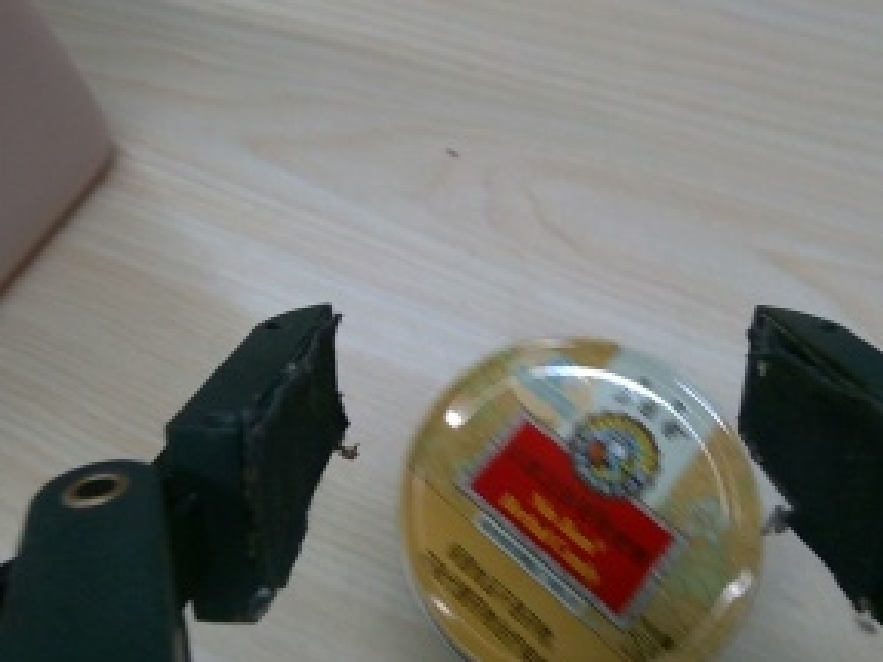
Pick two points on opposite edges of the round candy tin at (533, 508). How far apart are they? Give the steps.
True span: about 6.7 cm
Edge pixels: (404, 508), (758, 508)
Span in pixels = 758 - 404 = 354 px
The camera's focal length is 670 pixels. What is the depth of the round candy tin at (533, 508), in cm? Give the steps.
Depth = focal length * true span / span in pixels = 670 * 6.7 / 354 = 12.7 cm
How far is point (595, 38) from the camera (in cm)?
23.3
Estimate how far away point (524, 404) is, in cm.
13.9
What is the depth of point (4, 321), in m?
0.176
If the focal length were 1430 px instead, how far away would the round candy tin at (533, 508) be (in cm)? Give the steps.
Depth = focal length * true span / span in pixels = 1430 * 6.7 / 354 = 27.1 cm
